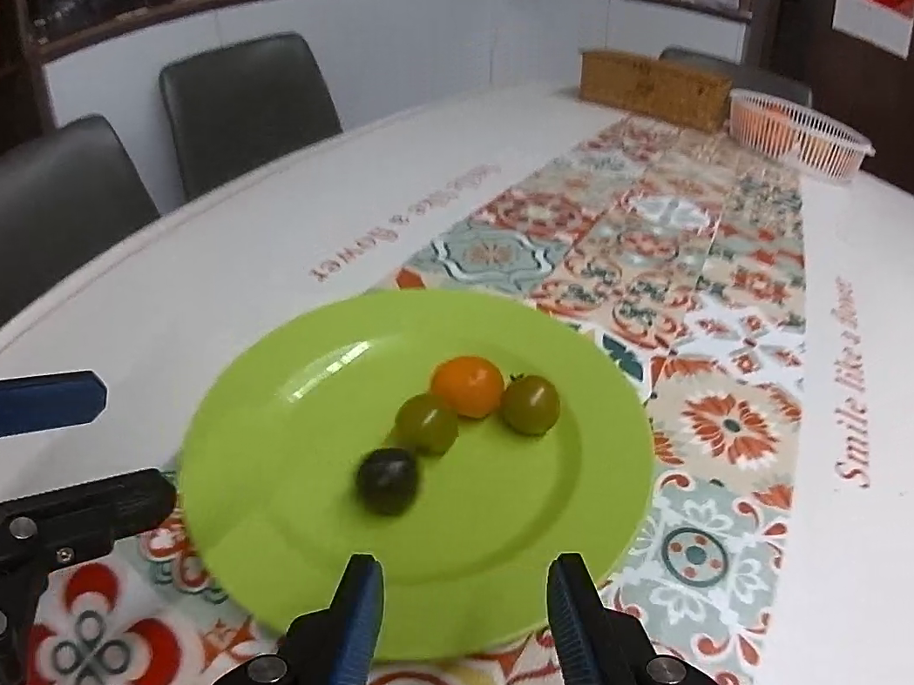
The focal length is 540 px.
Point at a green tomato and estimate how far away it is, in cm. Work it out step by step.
Location: (425, 423)
Endpoints: (396, 413), (458, 433)
Size in pixels = √((458 - 396)² + (433 - 413)²) = 65 px
Physical size ≈ 2.9 cm
Distance from the camera = focal length × physical size / size in pixels = 540 × 2.9 / 65 = 24.1 cm
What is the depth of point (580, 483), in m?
0.230
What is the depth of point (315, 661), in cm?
8.1
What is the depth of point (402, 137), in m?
0.624
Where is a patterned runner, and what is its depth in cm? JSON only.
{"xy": [658, 238], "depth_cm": 42.4}
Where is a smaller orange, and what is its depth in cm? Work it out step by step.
Location: (469, 384)
Endpoints: (444, 362), (497, 407)
Size in pixels = √((497 - 444)² + (407 - 362)²) = 70 px
Physical size ≈ 3.3 cm
Distance from the camera = focal length × physical size / size in pixels = 540 × 3.3 / 70 = 25.5 cm
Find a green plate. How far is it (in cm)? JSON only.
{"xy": [280, 434], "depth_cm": 25.5}
